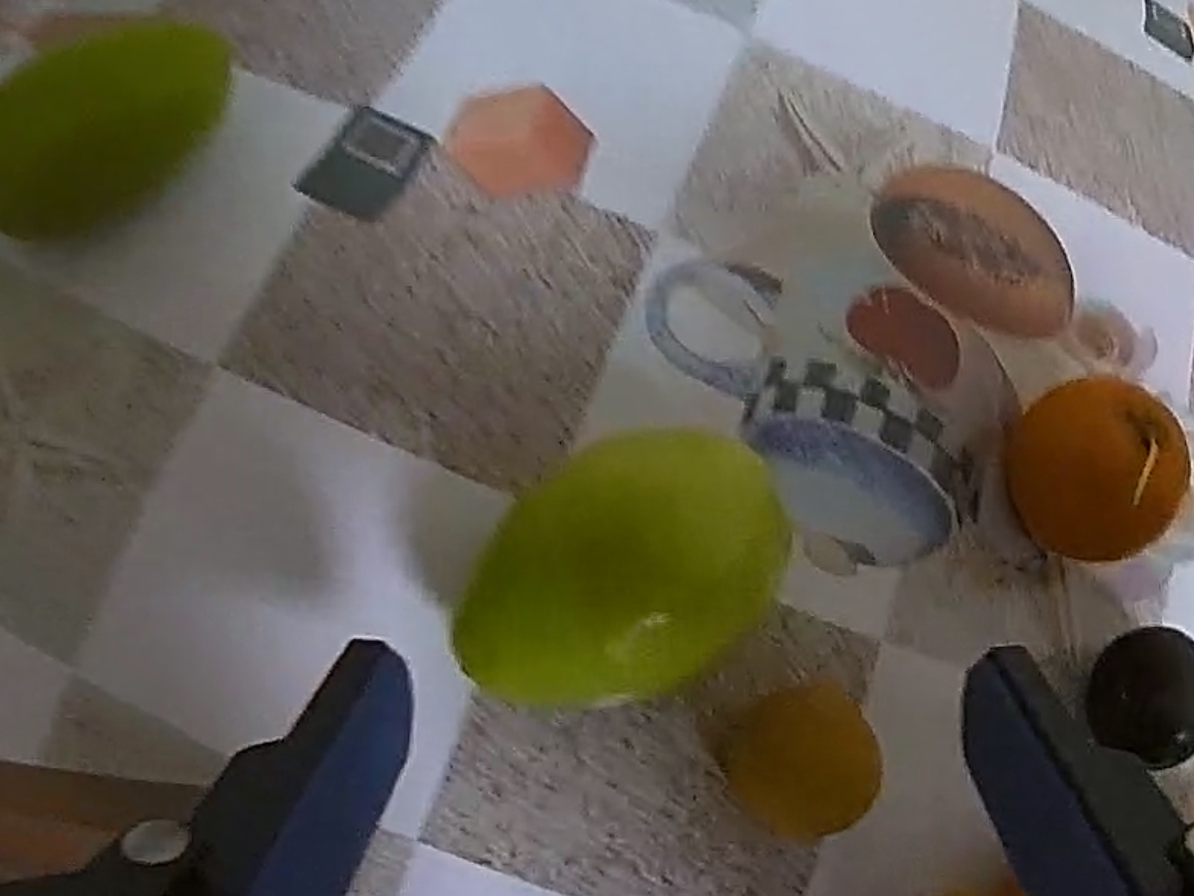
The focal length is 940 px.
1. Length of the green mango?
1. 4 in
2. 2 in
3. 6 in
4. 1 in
2
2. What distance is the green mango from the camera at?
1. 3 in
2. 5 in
2
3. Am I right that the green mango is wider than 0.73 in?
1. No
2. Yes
2
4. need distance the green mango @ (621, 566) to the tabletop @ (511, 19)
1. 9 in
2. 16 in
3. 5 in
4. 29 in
3
